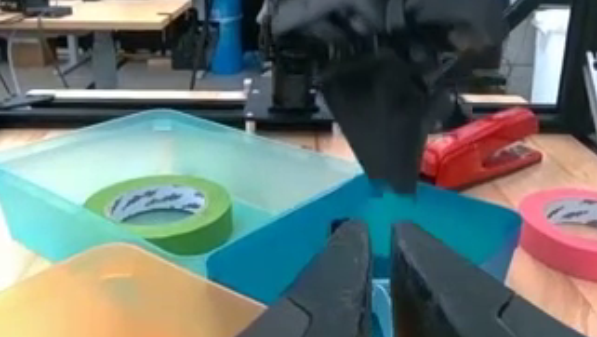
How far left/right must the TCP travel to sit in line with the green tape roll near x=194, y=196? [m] 0.126 meters left.
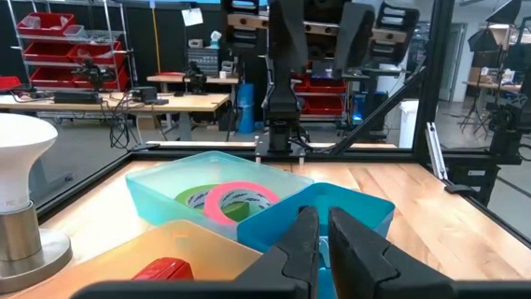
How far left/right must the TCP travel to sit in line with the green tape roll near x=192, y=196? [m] 0.188 meters left.
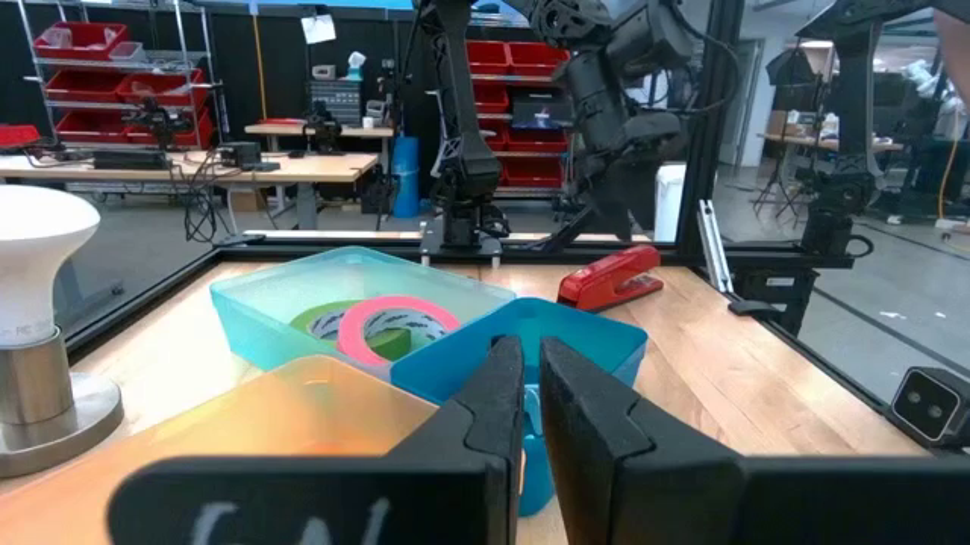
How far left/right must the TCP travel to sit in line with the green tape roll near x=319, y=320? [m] 0.187 meters left.
